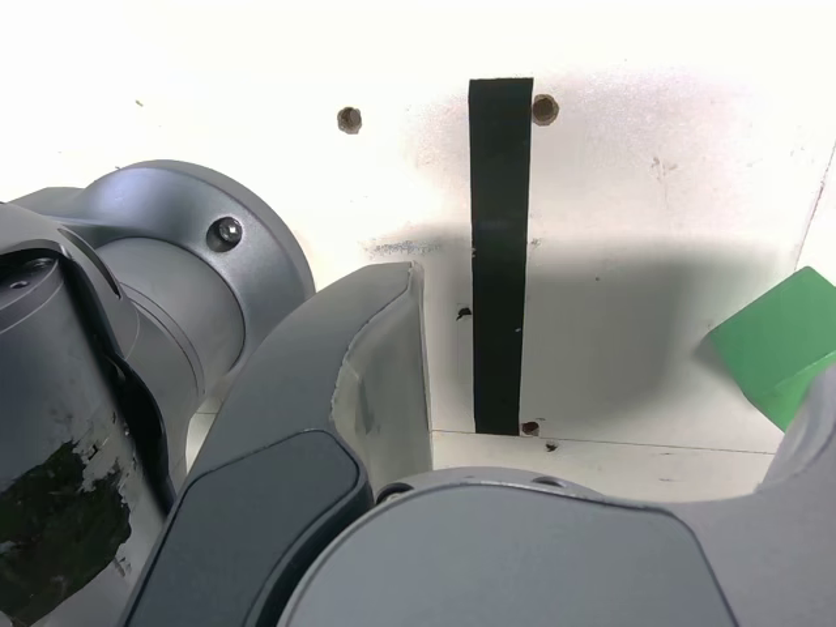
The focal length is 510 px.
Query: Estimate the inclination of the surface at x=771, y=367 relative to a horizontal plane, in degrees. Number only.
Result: 90
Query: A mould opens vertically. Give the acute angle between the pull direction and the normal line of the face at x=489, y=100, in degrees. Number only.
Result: 0
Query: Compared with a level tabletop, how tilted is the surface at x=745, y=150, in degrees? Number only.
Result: 0
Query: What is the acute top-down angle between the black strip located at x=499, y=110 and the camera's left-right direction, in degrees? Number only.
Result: 86
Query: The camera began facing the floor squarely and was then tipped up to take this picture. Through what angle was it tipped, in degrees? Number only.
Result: 32
